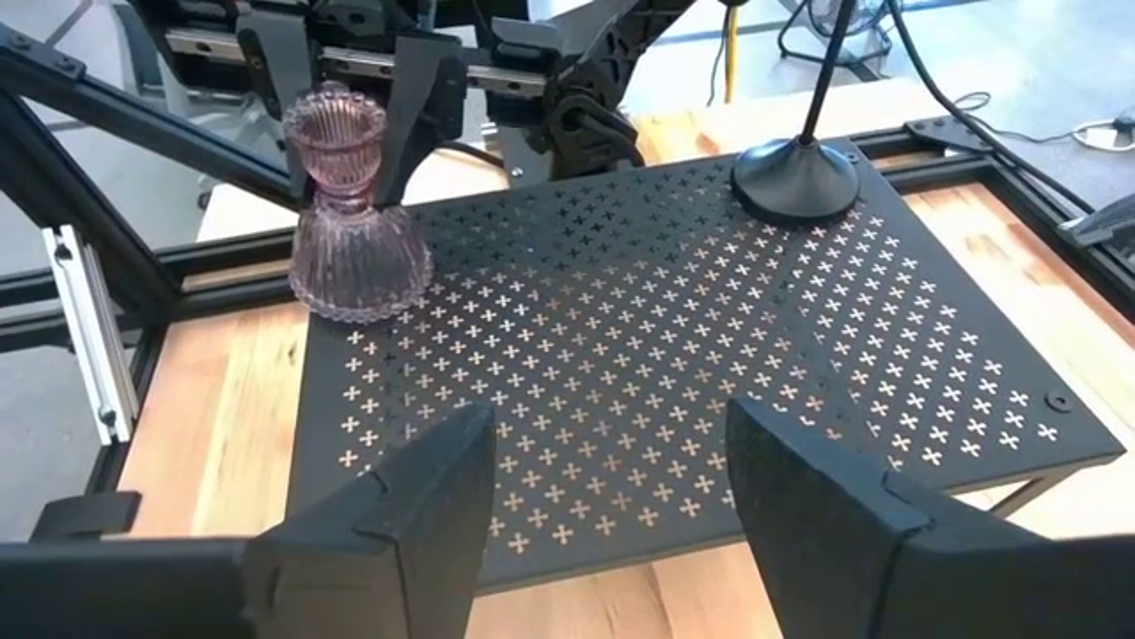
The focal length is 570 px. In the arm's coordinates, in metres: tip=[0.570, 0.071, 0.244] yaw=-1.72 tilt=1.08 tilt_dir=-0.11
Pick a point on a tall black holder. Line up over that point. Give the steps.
Tall black holder: pixel (793, 176)
Where the gripper would land: (618, 597)
Offset right in the image ≈ 0.105 m
Offset up in the image ≈ 0.202 m
Image right, in the arm's axes = (cos(yaw), sin(yaw)) = (cos(-1.72), sin(-1.72)) = (-0.149, -0.989)
Image up, in the arm's axes = (-sin(yaw), cos(yaw)) = (0.989, -0.149)
Move = offset right * image right + offset up * image up = 0.105 * (-0.149, -0.989) + 0.202 * (0.989, -0.149) = (0.184, -0.134) m
Target = tip + move = (0.570, 0.071) + (0.184, -0.134) = (0.754, -0.063) m
Length of the move = sqrt(0.184^2 + (-0.134)^2) = 0.228 m
Lined up before the move (within 0.02 m)? 0.228 >= 0.02, so no
